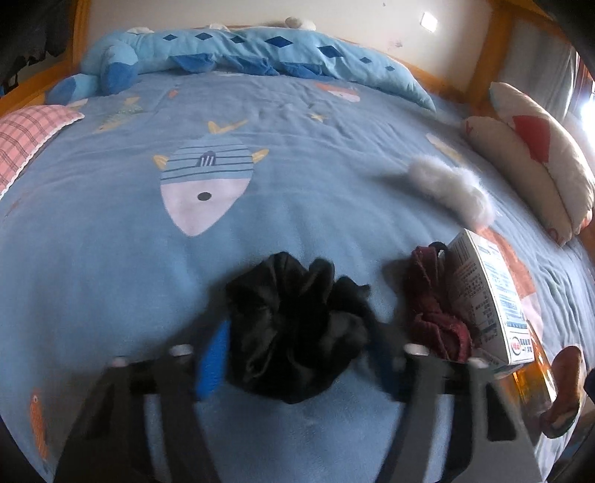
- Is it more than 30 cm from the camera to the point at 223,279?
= No
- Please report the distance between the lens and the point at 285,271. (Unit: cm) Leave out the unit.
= 11.2
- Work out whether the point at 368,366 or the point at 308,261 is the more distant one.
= point at 308,261
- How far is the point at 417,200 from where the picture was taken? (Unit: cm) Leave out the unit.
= 22.2
